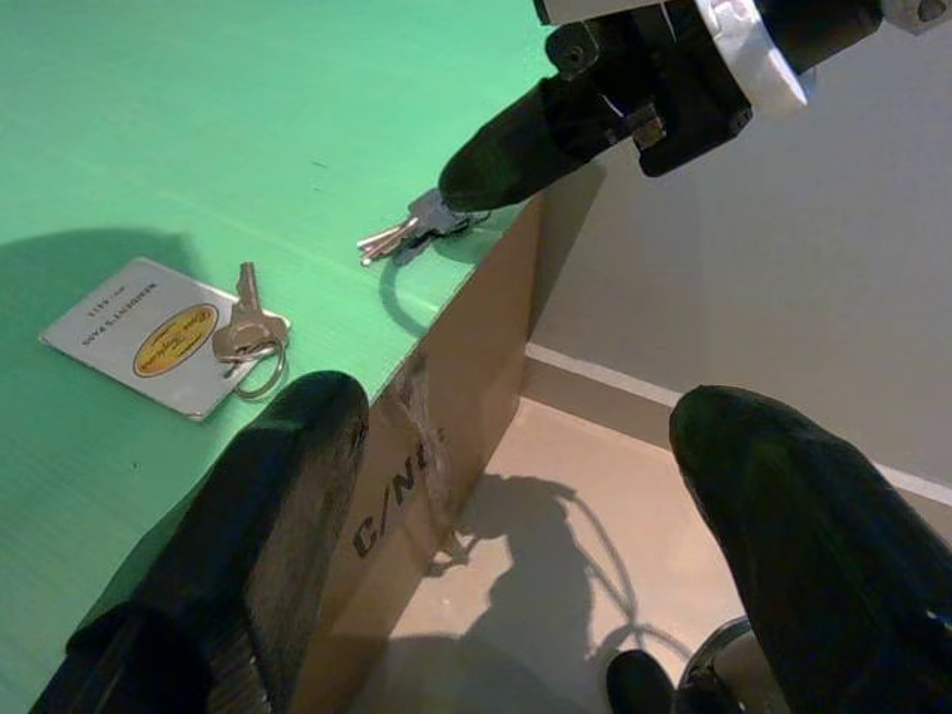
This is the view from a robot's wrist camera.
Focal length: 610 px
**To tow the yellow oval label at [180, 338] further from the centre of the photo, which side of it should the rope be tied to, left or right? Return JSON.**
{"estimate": "left"}

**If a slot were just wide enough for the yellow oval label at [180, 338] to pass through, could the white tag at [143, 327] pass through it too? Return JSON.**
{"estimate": "no"}

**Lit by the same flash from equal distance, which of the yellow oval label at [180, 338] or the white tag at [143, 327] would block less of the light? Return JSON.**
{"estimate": "the yellow oval label"}

